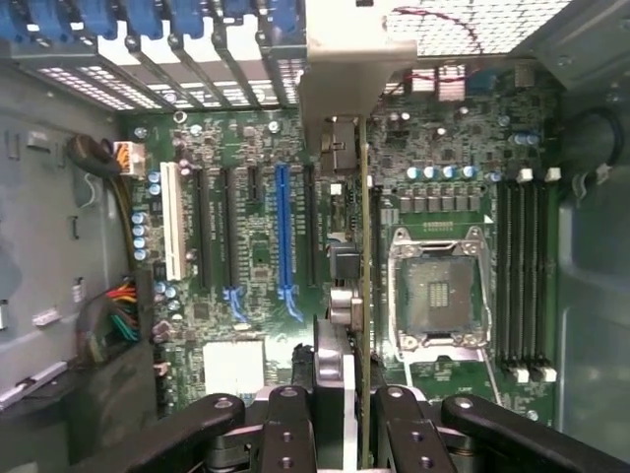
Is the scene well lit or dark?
Well lit
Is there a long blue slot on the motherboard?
Yes, there is
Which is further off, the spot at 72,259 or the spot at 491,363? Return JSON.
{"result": "spot at 491,363"}
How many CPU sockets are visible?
One
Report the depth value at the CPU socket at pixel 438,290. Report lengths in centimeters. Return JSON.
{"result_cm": 29.3}
